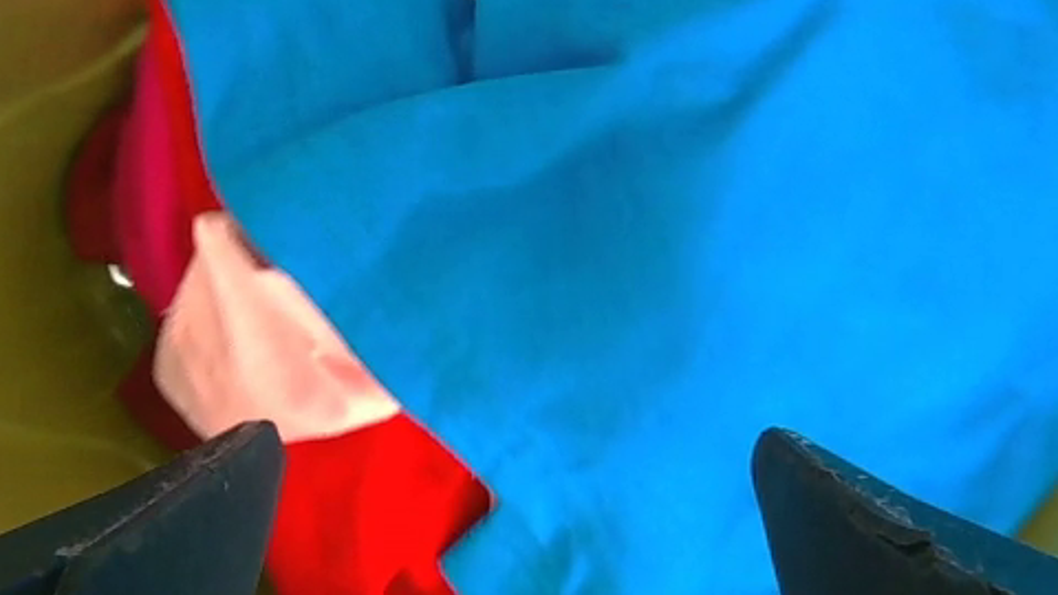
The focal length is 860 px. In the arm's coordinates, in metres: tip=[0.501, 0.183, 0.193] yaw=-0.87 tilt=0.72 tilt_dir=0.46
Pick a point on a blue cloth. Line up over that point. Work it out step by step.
Blue cloth: at (816, 126)
Where the gripper would land: (487, 401)
Gap right in the image ≈ 0.074 m
Gap up in the image ≈ 0.058 m
Image right, in the arm's axes = (cos(yaw), sin(yaw)) = (cos(-0.87), sin(-0.87)) = (0.645, -0.764)
Image up, in the arm's axes = (-sin(yaw), cos(yaw)) = (0.764, 0.645)
Move = gap right × image right + gap up × image up = 0.074 × (0.645, -0.764) + 0.058 × (0.764, 0.645) = (0.092, -0.019) m
Target = tip + move = (0.501, 0.183) + (0.092, -0.019) = (0.593, 0.164) m
Distance to move = √(0.092² + (-0.019)²) = 0.094 m
Lined up already (within 0.02 m)? 0.094 ≥ 0.02, so no
